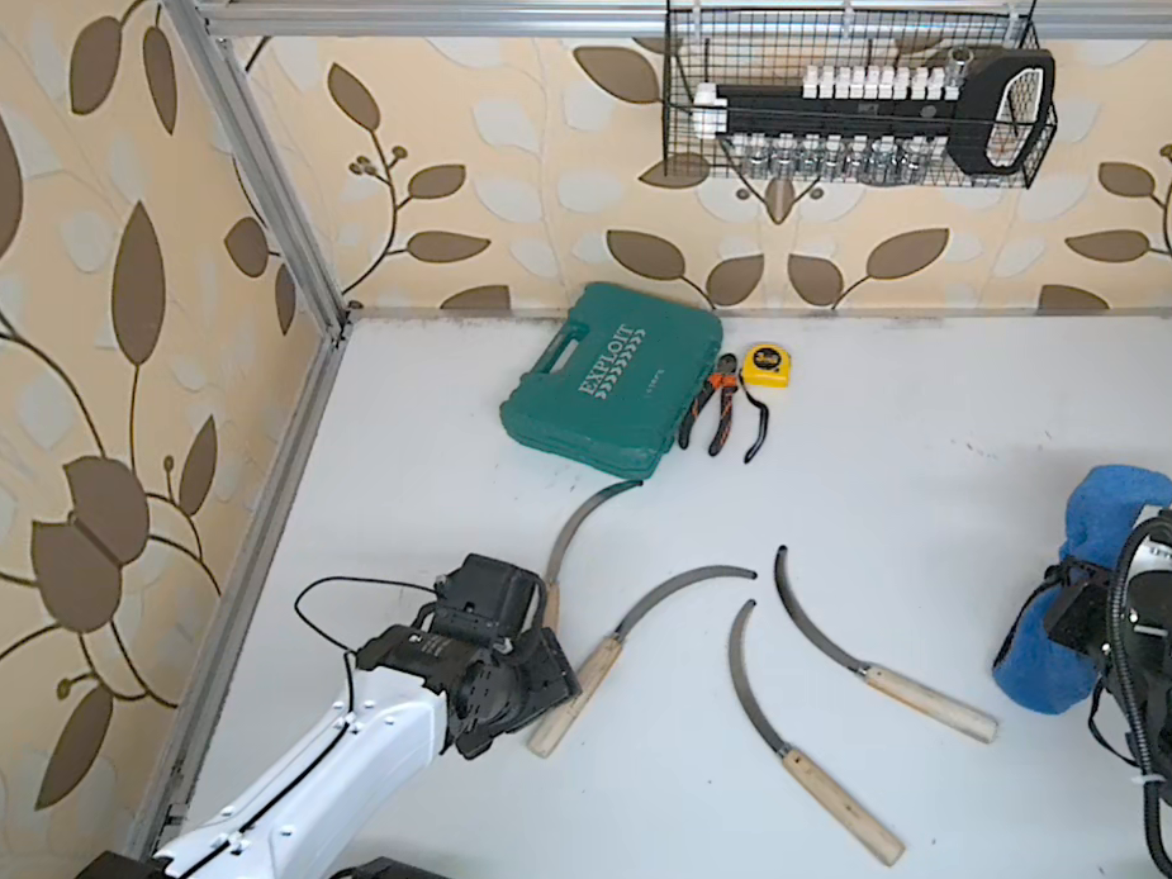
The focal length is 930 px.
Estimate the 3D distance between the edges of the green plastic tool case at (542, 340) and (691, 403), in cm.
21.4
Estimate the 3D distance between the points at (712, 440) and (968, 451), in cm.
30.0
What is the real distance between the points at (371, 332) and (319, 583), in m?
0.548
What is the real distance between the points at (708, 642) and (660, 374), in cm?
32.4
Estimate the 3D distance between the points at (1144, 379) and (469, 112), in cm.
87.9
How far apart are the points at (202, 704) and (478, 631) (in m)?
0.465
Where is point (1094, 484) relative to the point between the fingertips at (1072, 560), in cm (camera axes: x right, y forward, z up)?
1.3, -1.8, 7.3
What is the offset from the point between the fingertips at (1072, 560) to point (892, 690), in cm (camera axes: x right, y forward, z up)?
-16.3, 2.8, -13.1
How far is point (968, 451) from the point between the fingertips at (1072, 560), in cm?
24.3
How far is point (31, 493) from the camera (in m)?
0.743
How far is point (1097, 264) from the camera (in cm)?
120.5
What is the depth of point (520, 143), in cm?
106.9
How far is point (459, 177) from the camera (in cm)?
110.7
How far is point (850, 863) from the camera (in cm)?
81.7
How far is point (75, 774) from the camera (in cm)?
80.4
